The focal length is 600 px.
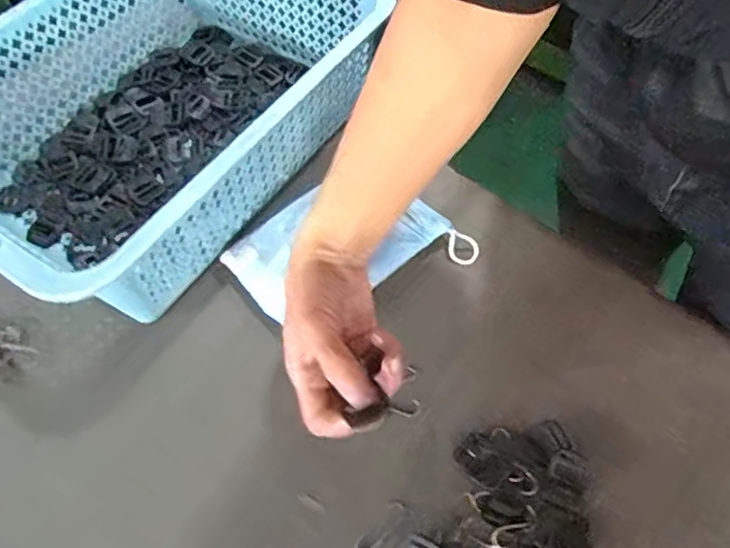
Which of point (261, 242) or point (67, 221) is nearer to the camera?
point (261, 242)

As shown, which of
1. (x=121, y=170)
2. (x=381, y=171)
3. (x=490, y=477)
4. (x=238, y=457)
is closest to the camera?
(x=381, y=171)

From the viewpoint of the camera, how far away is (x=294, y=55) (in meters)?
0.66

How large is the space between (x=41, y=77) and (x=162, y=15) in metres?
0.15

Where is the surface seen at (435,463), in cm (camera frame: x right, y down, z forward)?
(5.4, 13.9, 44.2)

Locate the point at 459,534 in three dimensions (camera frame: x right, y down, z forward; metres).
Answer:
(0.065, 0.175, 0.406)

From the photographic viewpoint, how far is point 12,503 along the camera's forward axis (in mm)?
447

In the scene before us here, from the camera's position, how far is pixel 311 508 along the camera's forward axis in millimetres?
436

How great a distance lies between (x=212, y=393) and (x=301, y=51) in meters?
0.38

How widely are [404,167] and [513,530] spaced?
25.1 cm

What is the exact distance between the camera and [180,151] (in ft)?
1.98

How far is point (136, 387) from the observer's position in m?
0.48

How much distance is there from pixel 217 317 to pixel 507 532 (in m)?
0.28

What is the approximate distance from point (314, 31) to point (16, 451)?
46.0 centimetres

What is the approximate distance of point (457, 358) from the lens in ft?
1.58

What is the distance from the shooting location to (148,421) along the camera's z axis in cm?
47.3

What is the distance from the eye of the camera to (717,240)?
42.8 centimetres

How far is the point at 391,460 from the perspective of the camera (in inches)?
17.56

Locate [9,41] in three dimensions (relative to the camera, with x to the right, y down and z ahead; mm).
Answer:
(-318, -210, 558)

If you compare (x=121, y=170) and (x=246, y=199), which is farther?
(x=121, y=170)

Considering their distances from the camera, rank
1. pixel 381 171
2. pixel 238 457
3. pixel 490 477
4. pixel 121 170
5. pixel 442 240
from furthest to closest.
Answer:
pixel 121 170, pixel 442 240, pixel 238 457, pixel 490 477, pixel 381 171

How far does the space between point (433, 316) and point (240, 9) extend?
414 mm

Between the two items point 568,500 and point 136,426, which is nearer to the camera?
point 568,500
